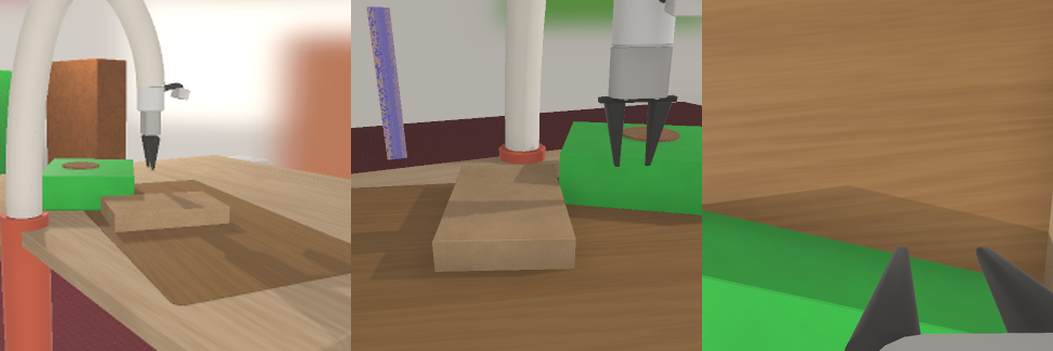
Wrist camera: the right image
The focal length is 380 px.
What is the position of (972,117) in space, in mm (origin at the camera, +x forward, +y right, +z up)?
(231, 59, 36)

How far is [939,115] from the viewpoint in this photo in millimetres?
232

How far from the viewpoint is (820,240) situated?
24.7 centimetres

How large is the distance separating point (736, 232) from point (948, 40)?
0.17 metres

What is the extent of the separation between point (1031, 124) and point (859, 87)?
11.0 cm

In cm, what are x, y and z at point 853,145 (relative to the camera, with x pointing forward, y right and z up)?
(23.9, -1.5, 1.9)

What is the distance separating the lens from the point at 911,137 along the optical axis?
23.6cm

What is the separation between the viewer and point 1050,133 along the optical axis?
231mm

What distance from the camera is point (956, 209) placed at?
0.24 meters

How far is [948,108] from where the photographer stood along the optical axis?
0.23 m

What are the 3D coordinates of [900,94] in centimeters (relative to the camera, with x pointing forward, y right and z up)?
(23.0, 1.4, 5.0)

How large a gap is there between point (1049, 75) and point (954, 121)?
6.3 cm

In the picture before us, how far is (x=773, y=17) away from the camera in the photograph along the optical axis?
0.22 m

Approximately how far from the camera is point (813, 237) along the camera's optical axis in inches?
9.78

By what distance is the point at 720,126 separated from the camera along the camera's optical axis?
23.9 centimetres
